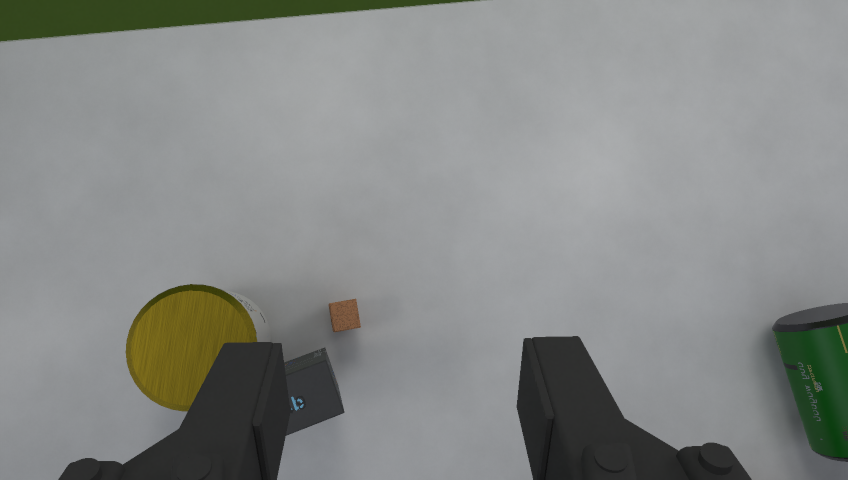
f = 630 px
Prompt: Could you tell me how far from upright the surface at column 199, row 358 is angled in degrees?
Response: 90

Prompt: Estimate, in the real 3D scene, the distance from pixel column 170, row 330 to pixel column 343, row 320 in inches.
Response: 4.5

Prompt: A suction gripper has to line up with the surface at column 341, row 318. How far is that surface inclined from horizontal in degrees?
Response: 0

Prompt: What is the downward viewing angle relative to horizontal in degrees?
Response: 79

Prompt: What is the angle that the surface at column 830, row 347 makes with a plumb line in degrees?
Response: 49

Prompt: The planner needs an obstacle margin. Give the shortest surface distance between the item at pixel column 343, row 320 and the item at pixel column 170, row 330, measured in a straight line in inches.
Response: 1.8

